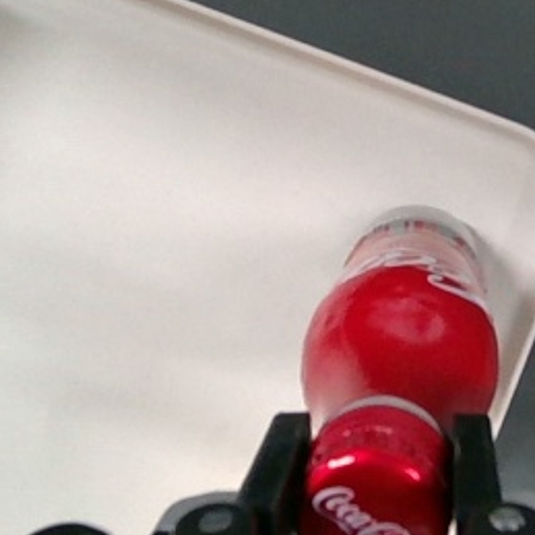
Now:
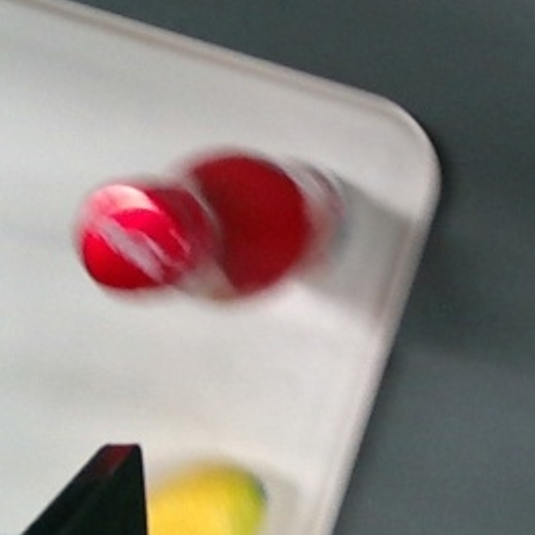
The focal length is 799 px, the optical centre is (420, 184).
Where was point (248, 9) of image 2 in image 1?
[376, 17]
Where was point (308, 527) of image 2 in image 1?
out of view
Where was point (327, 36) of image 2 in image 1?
[464, 53]
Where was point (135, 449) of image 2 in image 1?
on the gripper
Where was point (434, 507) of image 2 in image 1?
out of view
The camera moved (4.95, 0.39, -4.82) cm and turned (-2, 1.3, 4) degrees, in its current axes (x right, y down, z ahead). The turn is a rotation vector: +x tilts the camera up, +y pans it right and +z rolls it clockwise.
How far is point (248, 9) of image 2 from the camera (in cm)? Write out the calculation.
Same point in image 1: (376, 17)
Lens distortion: small
Corrected for the turn = (376, 17) rotated by (2, -1.3, -4) degrees = (345, -8)
Disparity in x = 345 - 248 = 97 px
Pixels from centre = 345 - 420 = -75 px
Depth = (focal length · move right - pixels from centre · move ahead) / disparity = (799 · 4.95 - (-75) · (-4.82)) / 97 = (3955.05 - 361.5) / 97 = 3593.55 / 97 = 37.0 cm
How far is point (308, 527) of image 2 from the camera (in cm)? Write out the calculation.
Same point in image 1: out of view, so can't triangulate
Estimated depth ≈ 36.2 cm
